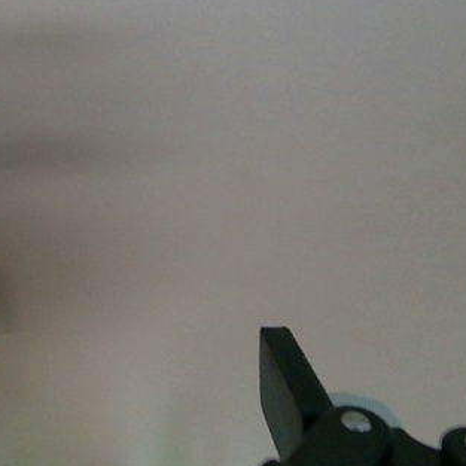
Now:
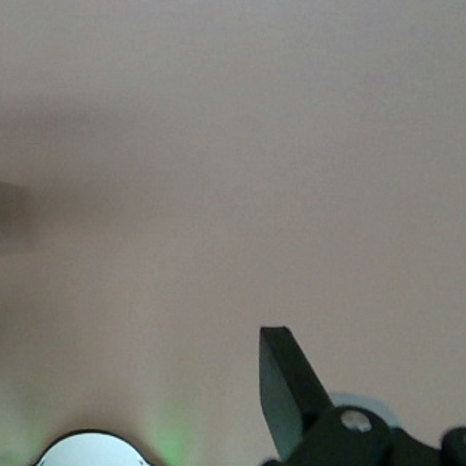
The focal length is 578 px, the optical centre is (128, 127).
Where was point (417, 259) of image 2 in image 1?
[430, 331]
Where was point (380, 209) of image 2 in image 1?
[390, 280]
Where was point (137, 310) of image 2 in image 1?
[126, 389]
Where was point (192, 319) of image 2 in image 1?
[186, 396]
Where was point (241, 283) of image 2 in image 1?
[239, 359]
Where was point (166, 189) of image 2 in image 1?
[155, 266]
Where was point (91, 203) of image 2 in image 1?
[73, 281]
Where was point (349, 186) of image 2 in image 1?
[357, 258]
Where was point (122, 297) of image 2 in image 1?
[110, 376]
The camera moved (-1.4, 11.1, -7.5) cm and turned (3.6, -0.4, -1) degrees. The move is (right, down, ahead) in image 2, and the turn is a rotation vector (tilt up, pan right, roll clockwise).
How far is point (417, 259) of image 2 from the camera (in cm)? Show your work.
Match in image 1: (430, 331)
Lens distortion: small
With the camera's turn undone = (430, 331) rotated by (-3.6, 0.4, 1) degrees = (439, 379)
Disparity in y = 379 - 259 = 120 px
Pixels from centre = 379 - 127 = 252 px
Depth = (focal length × move down - pixels from centre × move ahead) / disparity = (578 × 11.1 - 252 × (-7.5)) / 120 = (6415.8 - (-1890)) / 120 = 8305.8 / 120 = 69.2 cm
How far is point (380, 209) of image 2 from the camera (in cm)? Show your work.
Match in image 1: (390, 280)
Lens distortion: small
With the camera's turn undone = (390, 280) rotated by (-3.6, 0.4, 1) degrees = (397, 325)
Disparity in y = 325 - 209 = 116 px
Pixels from centre = 325 - 127 = 198 px
Depth = (focal length × move down - pixels from centre × move ahead) / disparity = (578 × 11.1 - 198 × (-7.5)) / 116 = (6415.8 - (-1485)) / 116 = 7900.8 / 116 = 68.1 cm
